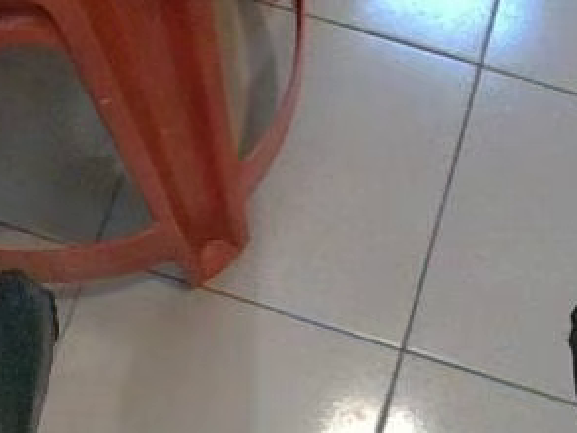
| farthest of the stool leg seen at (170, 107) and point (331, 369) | Point (331, 369). |
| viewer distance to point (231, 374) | 27.2 inches. |
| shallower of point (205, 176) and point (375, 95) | Point (205, 176). |
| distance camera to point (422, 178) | 29.9 inches. |
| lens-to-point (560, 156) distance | 30.8 inches. |
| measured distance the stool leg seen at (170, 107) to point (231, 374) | 11.5 inches. |
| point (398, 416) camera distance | 27.2 inches. |
